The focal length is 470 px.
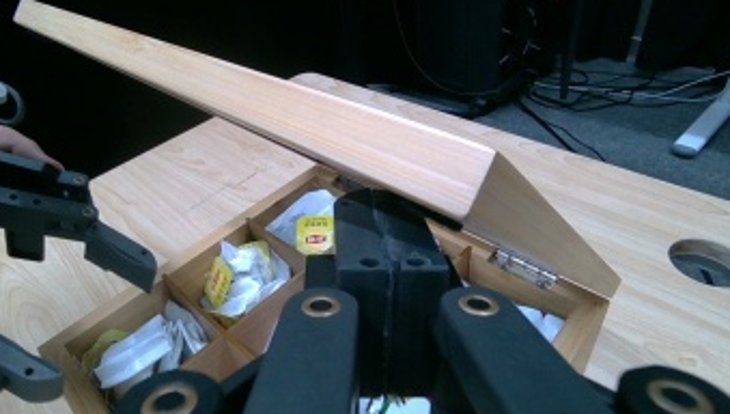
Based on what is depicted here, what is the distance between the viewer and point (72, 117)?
0.880 m

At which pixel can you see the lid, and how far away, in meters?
(309,130), 0.092 meters

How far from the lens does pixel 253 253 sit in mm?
315

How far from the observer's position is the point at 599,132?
1679mm

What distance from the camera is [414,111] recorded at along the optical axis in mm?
592

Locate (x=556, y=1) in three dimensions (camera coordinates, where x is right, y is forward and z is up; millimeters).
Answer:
(775, 1924, 835)

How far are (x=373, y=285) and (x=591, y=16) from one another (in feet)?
7.641

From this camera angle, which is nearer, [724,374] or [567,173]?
[724,374]

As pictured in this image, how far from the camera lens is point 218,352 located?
25.4 cm

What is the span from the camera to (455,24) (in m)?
1.616

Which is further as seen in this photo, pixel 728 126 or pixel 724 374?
pixel 728 126

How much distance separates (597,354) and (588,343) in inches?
2.73

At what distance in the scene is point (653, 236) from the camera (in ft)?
1.291

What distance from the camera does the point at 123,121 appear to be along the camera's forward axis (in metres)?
0.967

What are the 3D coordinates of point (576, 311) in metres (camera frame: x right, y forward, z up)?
(0.111, 0.255, -0.055)

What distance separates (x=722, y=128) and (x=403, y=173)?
6.474ft

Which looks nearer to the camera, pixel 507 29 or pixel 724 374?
pixel 724 374

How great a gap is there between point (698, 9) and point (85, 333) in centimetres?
226.0
